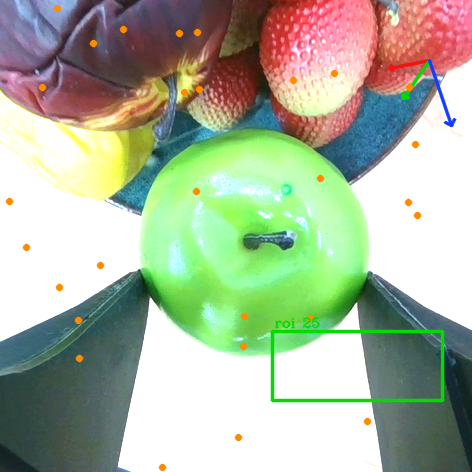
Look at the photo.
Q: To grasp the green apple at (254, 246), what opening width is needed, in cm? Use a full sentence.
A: The green apple at (254, 246) measures 7.3 cm across.
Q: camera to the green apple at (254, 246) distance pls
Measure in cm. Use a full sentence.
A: The distance between the lens and the green apple at (254, 246) is 12.0 cm.
